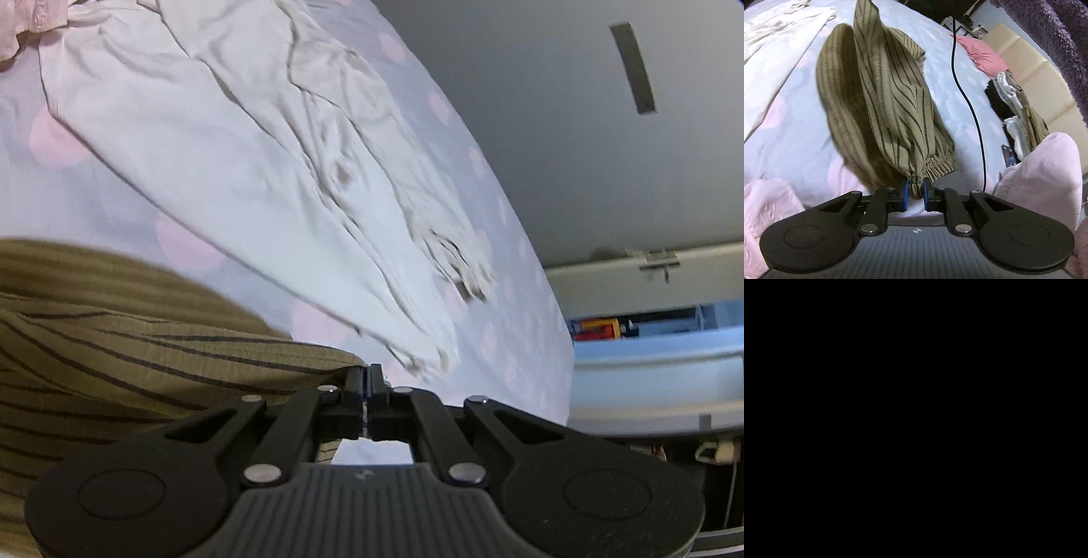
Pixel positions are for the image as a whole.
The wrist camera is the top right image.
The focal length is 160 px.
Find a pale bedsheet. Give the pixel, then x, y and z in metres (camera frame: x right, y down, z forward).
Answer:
(793, 133), at (-0.171, -0.013, 0.176)

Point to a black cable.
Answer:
(968,101)

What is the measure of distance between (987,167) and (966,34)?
1.91 metres

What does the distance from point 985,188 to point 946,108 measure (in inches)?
9.08

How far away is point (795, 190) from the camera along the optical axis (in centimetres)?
14.9

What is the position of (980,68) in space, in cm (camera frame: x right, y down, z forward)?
(45.2, -52.8, 98.7)

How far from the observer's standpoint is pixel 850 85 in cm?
23.0

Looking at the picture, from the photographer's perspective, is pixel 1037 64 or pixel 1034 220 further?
pixel 1037 64

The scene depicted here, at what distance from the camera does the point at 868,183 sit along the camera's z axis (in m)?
0.21

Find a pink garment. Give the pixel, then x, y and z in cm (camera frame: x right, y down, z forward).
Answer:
(983, 54), at (53.1, -71.3, 106.3)

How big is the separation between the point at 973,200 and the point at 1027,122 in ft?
1.81

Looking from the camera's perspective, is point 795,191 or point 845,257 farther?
point 795,191

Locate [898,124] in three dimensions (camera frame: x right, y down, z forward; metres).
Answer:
(-0.018, -0.018, 0.163)

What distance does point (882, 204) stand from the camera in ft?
0.26

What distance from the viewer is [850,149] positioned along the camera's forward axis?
0.645ft

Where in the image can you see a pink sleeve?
[1045,174]

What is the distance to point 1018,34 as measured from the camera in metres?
1.22

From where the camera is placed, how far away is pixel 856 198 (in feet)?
0.28

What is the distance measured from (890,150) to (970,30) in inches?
91.55

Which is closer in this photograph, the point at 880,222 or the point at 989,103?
the point at 880,222

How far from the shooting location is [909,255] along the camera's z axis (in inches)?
1.78
